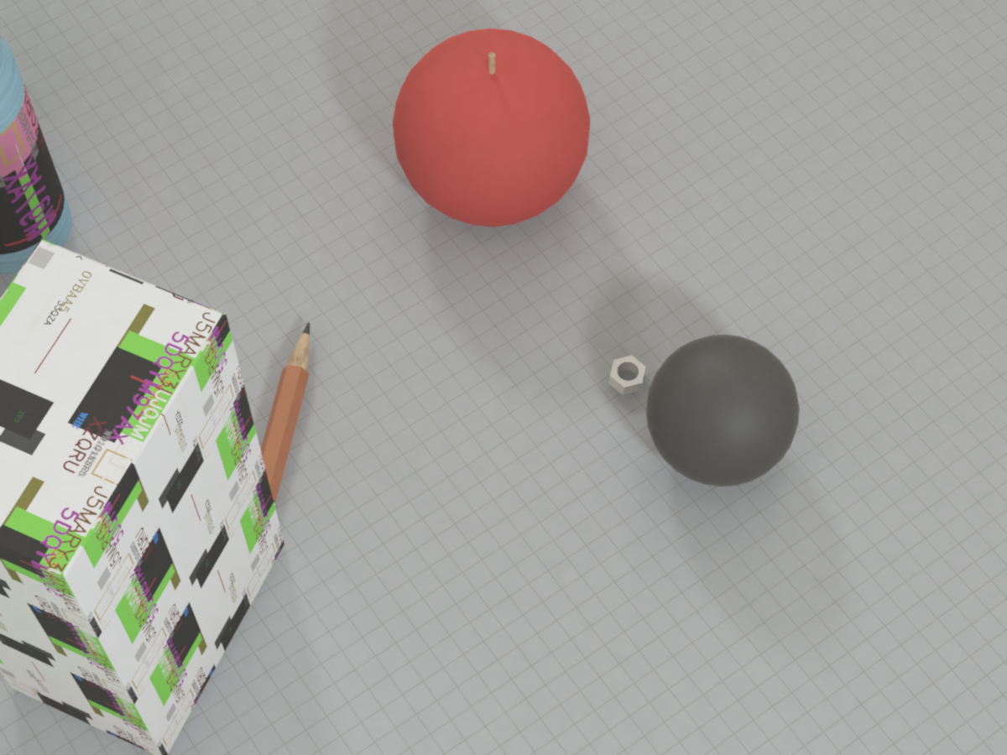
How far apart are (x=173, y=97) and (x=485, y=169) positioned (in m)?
0.165

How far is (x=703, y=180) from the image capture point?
0.754 m

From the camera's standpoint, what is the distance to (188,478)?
0.546 m

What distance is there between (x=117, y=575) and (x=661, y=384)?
225 millimetres

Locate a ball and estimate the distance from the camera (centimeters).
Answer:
(722, 410), 64.2 centimeters

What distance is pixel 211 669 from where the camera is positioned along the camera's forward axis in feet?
2.121

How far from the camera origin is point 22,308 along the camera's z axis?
0.523 meters

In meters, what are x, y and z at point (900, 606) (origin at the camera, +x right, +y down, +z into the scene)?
(0.147, 0.085, 0.664)

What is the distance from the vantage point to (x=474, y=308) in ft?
2.374

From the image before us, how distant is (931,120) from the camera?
0.770 m

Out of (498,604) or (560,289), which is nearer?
(498,604)

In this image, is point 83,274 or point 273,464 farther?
point 273,464

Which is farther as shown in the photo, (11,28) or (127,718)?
(11,28)

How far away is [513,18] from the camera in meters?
0.795

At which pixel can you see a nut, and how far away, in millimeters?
[629,366], 707 millimeters

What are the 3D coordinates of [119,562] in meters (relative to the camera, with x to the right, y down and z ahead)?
(-0.111, 0.053, 0.519)

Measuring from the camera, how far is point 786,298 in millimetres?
727

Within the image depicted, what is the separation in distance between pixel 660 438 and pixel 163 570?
196mm

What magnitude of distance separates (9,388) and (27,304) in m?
0.028
